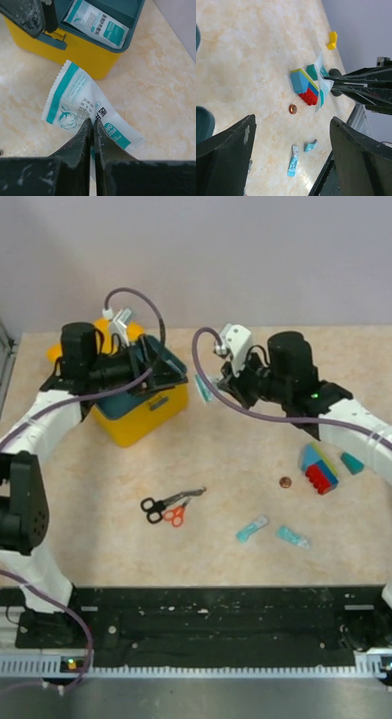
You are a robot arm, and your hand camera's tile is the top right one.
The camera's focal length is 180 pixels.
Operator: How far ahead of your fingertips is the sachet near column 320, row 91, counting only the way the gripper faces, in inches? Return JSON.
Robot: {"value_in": 2.1}
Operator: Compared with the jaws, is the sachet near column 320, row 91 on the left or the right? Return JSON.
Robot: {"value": "right"}
